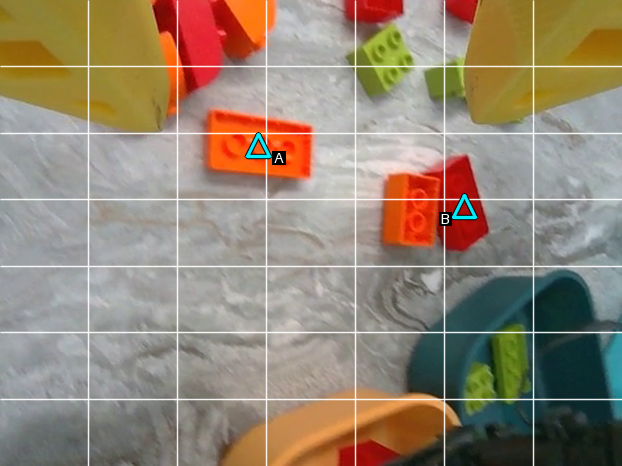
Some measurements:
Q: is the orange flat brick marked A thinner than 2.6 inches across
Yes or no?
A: Yes
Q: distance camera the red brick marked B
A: 14.8 inches
